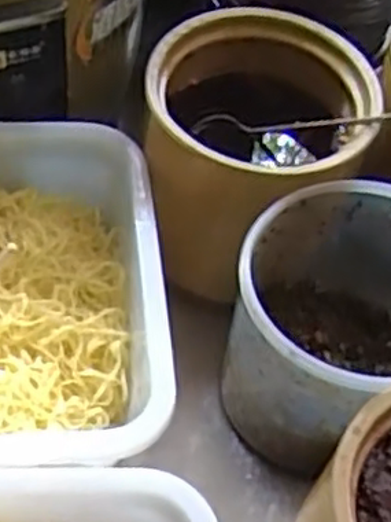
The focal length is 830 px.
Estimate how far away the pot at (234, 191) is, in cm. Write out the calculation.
Edge pixels: (227, 8), (227, 304)
True size ≈ 22.0 cm
Size in the image = 304 - 8 = 296 px
Depth = focal length · true size / size in the image = 830 · 22.0 / 296 = 61.7 cm
